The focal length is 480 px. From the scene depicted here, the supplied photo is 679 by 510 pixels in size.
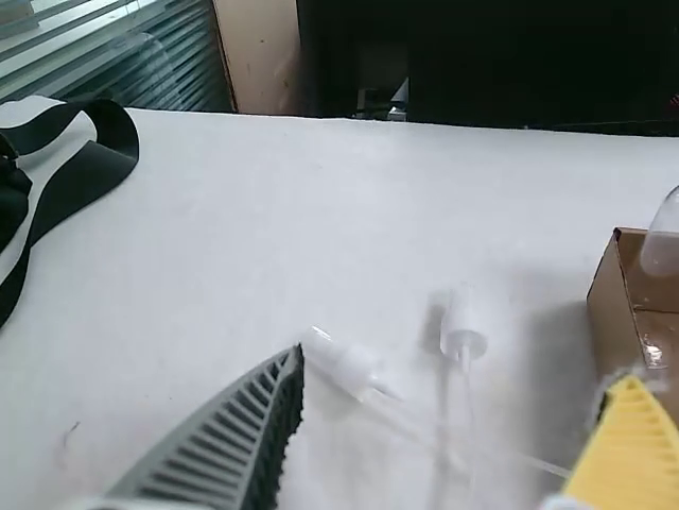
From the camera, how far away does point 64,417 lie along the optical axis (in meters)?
0.212

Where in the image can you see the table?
(319,211)
